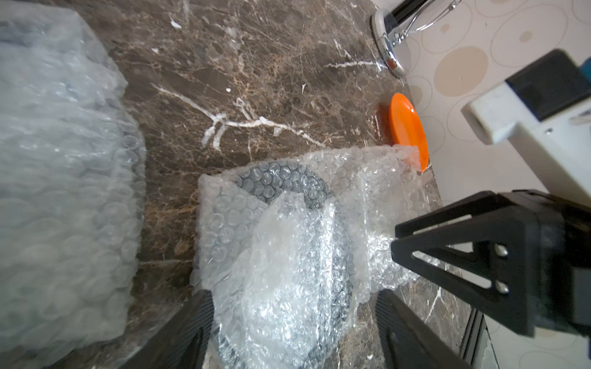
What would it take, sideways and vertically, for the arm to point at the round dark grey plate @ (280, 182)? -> 0.9 cm to the left / 1.8 cm up
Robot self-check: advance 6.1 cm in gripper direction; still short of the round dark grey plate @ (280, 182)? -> yes
